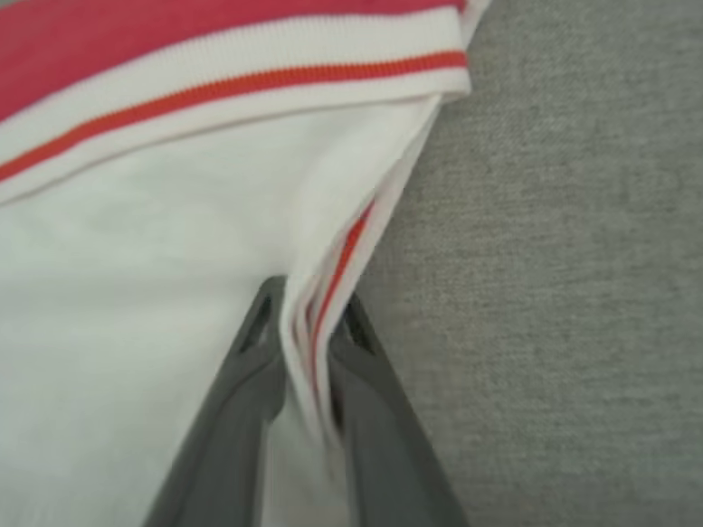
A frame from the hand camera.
How far away does the spot at (448, 360) sit from the point where this was shot?
9.8 cm
Tell me the distance between the camera and the spot at (479, 457).
9.7 cm
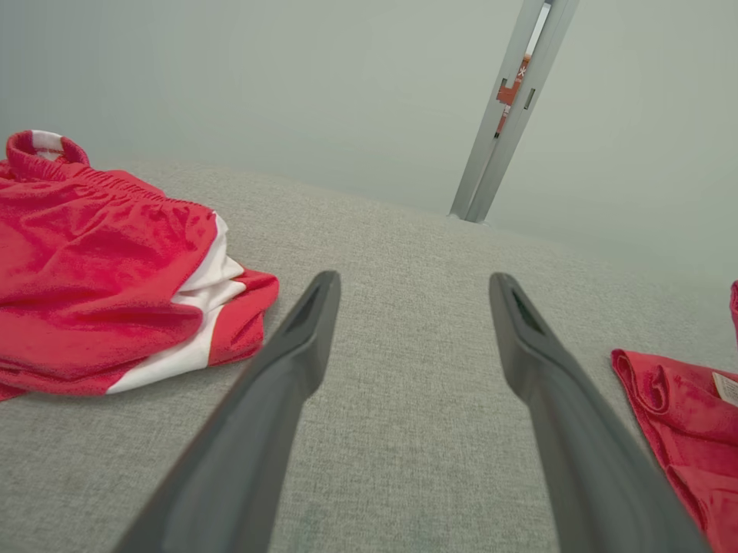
How far away does the spot at (728, 83) sit from the point where this was shot?
56.4 cm
Tell me the distance between the camera and the spot at (392, 426).
19.8 cm
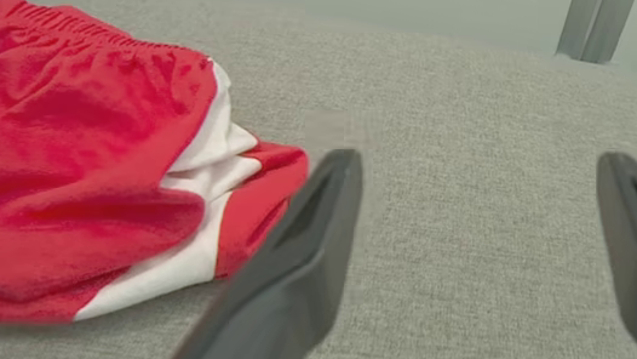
How far away does the spot at (85, 218) sit from the point where this was shot?
22.0 cm
Tell me the distance between the camera and the spot at (503, 157).
29.6 cm
